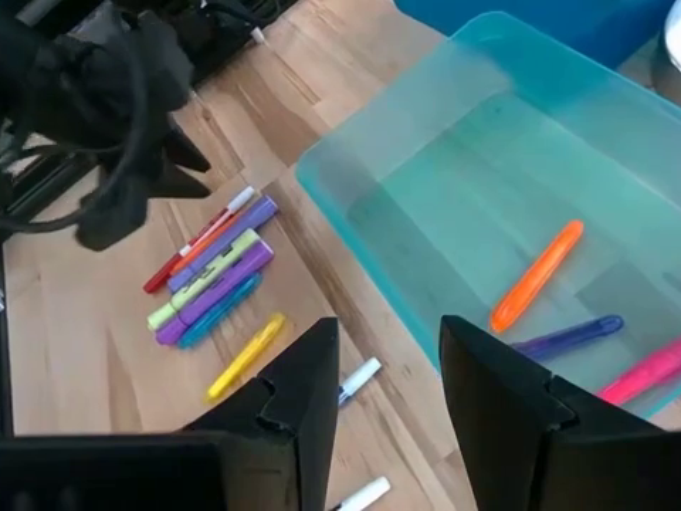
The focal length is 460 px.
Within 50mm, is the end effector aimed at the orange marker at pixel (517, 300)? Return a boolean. false
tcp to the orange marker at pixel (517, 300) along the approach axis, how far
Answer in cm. approximately 16.1cm
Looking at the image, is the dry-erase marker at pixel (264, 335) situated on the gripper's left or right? left
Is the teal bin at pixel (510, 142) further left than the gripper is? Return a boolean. false
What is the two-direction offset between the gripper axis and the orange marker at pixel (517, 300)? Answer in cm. 9.2cm right; 7.0cm down
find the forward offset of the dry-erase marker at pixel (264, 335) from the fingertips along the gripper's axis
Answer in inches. approximately 8.2in
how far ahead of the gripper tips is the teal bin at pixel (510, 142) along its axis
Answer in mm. approximately 258mm
